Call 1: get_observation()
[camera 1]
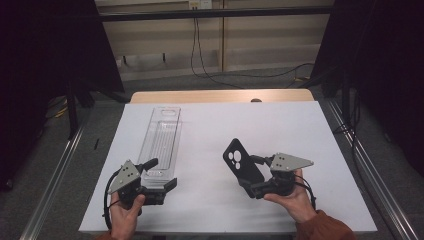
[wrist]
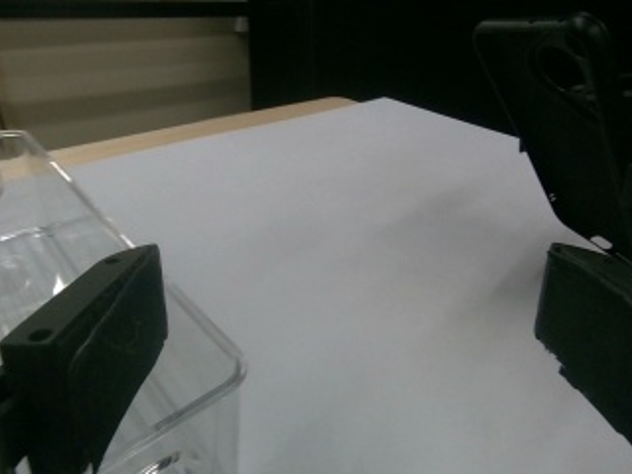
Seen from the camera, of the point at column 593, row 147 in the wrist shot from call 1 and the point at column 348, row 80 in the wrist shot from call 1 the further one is the point at column 348, row 80 in the wrist shot from call 1.
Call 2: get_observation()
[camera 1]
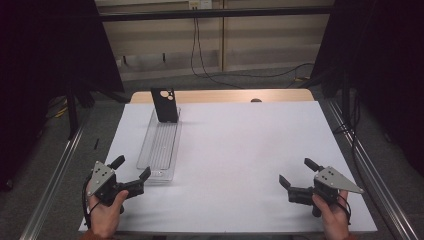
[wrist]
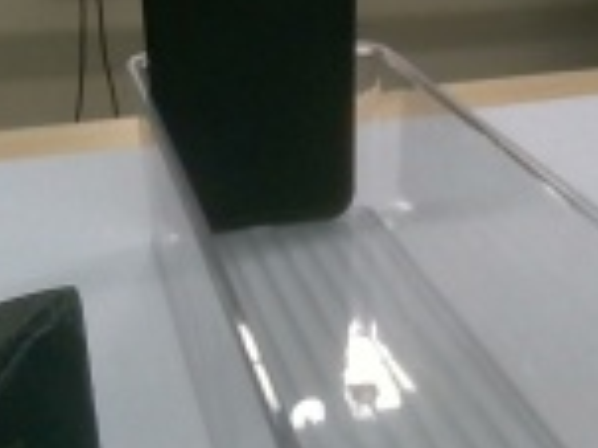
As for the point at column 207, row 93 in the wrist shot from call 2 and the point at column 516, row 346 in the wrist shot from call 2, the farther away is the point at column 207, row 93 in the wrist shot from call 2.
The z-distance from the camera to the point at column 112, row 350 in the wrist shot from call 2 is 30.0 centimetres.
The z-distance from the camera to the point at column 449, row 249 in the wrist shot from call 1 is 33.7 centimetres.
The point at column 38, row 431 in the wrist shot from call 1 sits 6.0 centimetres from the camera.
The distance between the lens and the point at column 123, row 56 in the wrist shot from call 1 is 148.0 centimetres.
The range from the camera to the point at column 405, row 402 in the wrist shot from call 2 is 26.3 centimetres.
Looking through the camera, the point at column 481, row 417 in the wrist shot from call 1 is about 20.8 centimetres away.
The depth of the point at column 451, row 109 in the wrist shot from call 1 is 122.1 centimetres.
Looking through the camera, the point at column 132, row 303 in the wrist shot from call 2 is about 32.5 centimetres away.
